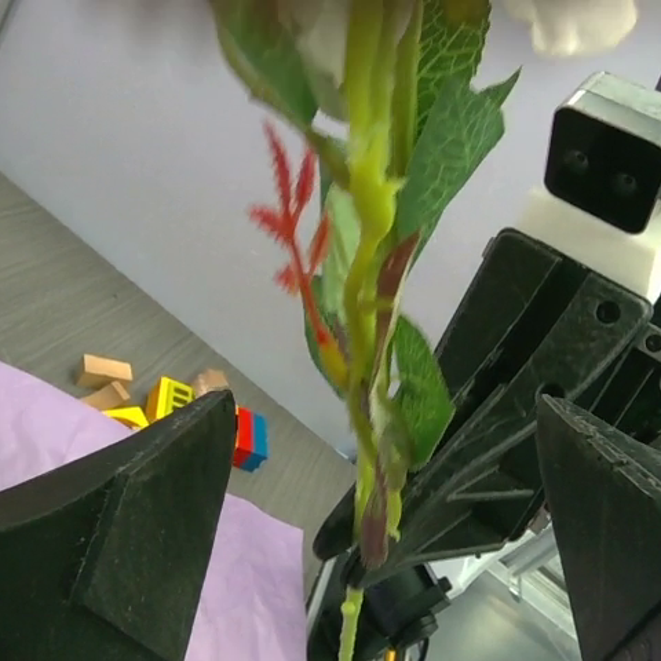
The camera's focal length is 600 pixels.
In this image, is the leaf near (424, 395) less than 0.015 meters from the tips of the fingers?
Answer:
No
